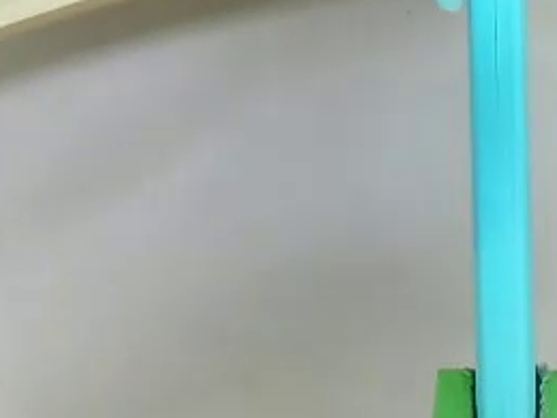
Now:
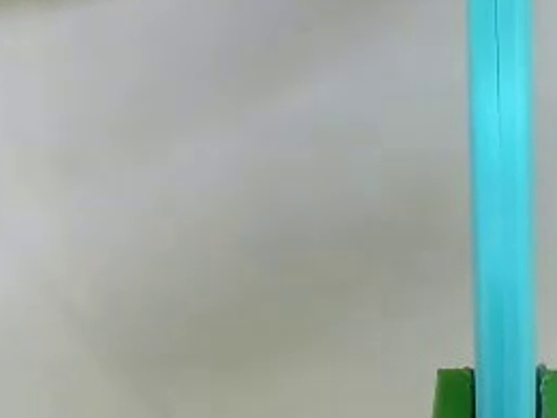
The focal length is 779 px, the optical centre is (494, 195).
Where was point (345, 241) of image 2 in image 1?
[239, 290]
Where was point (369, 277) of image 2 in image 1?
[263, 322]
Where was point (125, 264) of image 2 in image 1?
[47, 328]
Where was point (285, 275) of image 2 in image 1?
[189, 326]
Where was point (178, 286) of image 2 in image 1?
[96, 344]
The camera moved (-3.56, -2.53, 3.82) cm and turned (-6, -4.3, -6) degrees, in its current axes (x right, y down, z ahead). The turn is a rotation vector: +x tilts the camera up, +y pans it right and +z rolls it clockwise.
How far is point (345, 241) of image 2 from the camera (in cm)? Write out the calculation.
Match in image 1: (239, 290)
Lens distortion: too large to triangulate
Depth by eye ≈ 35.7 cm
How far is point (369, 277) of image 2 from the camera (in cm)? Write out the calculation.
Match in image 1: (263, 322)
Lens distortion: too large to triangulate
Depth by eye ≈ 36.2 cm
